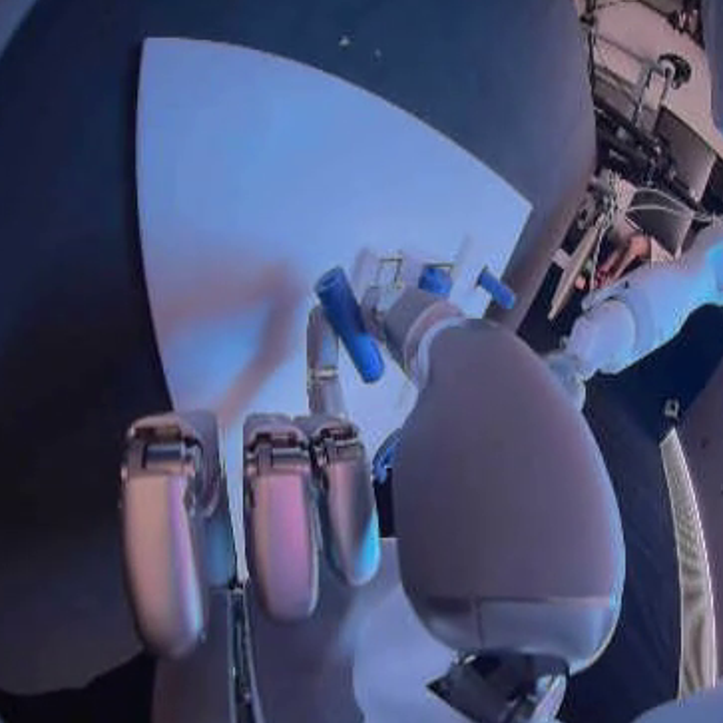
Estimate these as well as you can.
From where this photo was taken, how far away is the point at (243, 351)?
The camera sees the point at (243, 351) at a depth of 13.1 cm.
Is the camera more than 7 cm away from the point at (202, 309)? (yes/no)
yes
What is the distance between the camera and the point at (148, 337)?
Seen from the camera, the point at (148, 337) lies at a depth of 9.1 cm.
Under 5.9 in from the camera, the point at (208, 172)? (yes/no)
yes
